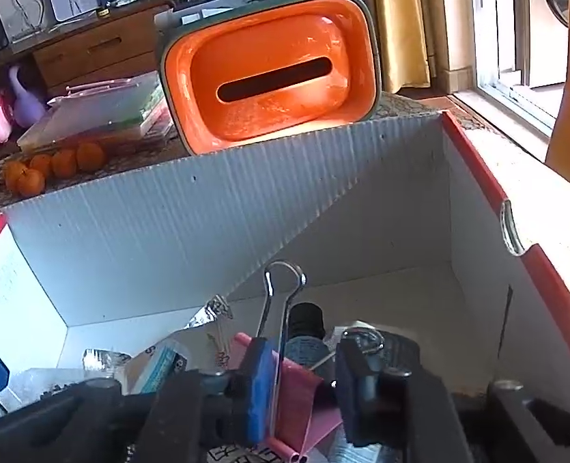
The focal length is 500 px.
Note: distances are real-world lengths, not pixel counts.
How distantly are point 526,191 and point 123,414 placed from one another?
1.165 ft

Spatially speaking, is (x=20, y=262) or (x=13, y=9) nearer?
(x=20, y=262)

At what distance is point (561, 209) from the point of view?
0.337 m

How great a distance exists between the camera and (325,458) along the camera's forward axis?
162 mm

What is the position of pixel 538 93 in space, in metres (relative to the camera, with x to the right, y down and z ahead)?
(0.868, -0.473, 1.547)

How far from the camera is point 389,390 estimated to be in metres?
0.092

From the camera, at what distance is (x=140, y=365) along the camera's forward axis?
0.252m

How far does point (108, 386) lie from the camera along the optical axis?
9.1 cm

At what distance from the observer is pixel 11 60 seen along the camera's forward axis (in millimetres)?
1562

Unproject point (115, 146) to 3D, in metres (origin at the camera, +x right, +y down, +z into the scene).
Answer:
(-0.196, -0.097, 0.558)

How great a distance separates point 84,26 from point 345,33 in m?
1.447

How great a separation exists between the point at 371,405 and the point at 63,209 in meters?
0.252

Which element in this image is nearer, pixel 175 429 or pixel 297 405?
pixel 175 429

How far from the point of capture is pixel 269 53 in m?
0.413

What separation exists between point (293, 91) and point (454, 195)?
213 mm

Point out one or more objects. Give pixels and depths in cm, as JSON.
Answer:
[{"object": "red binder clip", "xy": [296, 410], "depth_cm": 16.4}, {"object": "box", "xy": [211, 229], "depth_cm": 30.1}]

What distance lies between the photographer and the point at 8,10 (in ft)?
5.657

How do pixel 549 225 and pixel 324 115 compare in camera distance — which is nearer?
pixel 549 225
